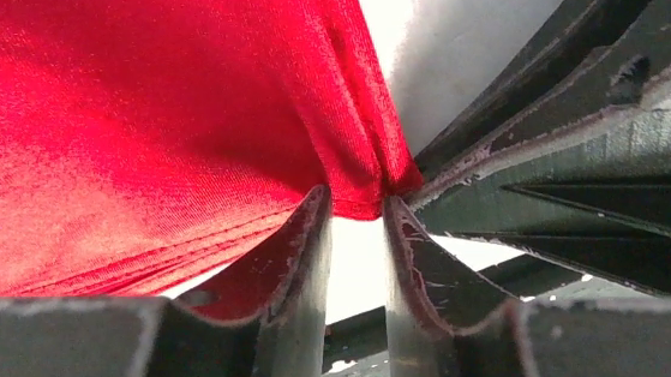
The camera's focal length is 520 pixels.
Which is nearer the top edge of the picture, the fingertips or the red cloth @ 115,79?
the red cloth @ 115,79
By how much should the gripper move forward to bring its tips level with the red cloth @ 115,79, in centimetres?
0.5 centimetres
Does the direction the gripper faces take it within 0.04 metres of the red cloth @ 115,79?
no
